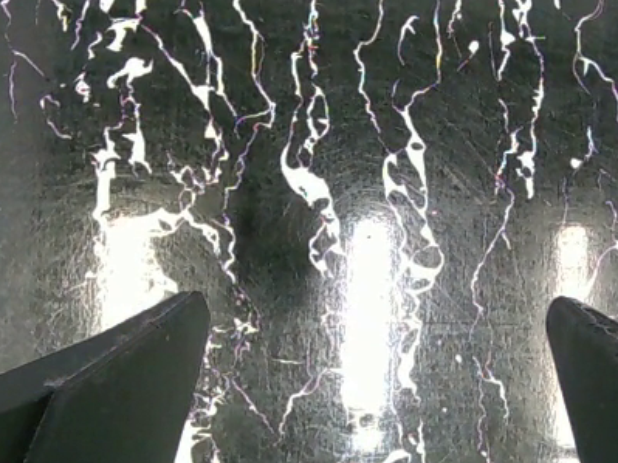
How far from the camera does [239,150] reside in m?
0.32

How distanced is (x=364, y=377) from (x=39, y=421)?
260 millimetres

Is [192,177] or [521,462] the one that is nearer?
[192,177]

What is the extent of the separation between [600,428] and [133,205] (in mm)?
253

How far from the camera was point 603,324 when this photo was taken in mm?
116

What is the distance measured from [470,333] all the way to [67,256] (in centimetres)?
21.4

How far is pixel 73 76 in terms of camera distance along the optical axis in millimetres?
310

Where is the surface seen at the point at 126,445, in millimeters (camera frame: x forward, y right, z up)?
(109, -31, -37)

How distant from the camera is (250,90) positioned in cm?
31.8

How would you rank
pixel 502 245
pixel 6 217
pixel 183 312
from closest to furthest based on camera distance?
pixel 183 312 < pixel 6 217 < pixel 502 245

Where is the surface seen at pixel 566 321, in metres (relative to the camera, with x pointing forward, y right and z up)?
(0.134, 0.060, -0.021)

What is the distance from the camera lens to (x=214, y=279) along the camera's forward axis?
319 mm

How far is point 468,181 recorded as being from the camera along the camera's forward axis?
33.1 cm

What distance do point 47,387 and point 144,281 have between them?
229 millimetres

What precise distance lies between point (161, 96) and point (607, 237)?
26.2 centimetres

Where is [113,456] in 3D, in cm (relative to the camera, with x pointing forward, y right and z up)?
(10.3, -3.2, -3.7)

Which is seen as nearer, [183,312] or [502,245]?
[183,312]

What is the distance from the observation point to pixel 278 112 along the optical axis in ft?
1.05

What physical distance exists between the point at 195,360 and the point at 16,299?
19.9 cm

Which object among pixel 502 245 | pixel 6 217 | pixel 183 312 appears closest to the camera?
pixel 183 312

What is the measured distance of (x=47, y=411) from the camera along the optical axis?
8.5 centimetres

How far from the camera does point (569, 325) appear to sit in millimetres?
131
